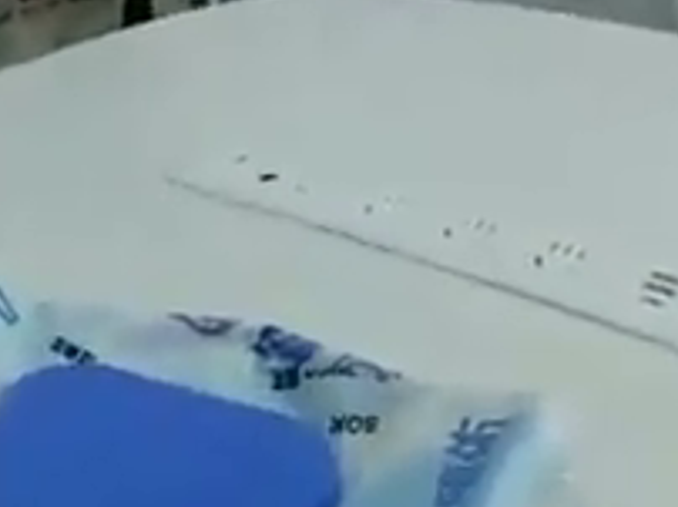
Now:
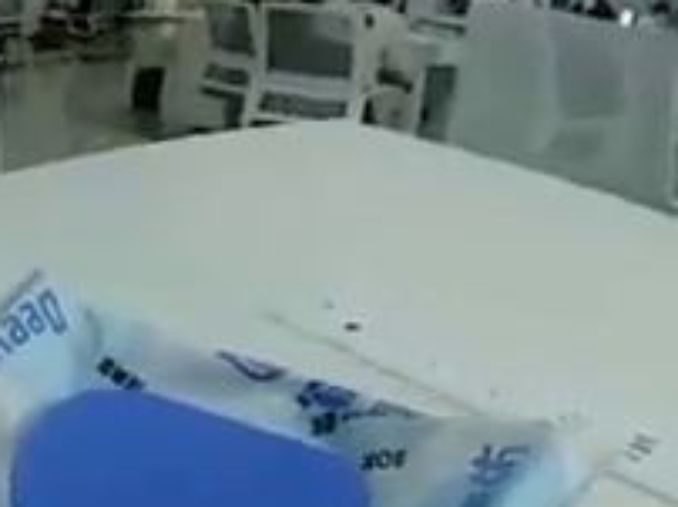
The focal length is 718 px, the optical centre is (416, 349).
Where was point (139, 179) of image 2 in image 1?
[66, 79]
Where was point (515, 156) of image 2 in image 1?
[510, 7]
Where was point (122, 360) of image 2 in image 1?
moved
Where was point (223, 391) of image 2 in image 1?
moved
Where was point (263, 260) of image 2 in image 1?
[179, 129]
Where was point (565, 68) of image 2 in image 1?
out of view
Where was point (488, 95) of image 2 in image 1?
out of view
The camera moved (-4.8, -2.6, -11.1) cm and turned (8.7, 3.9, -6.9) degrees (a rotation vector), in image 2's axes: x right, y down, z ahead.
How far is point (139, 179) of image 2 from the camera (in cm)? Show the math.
Match in image 1: (66, 79)
Lens distortion: too large to triangulate
Depth by eye ≈ 70.5 cm
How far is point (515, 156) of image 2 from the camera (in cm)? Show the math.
Match in image 1: (510, 7)
Lens distortion: too large to triangulate
Depth by eye ≈ 136.3 cm
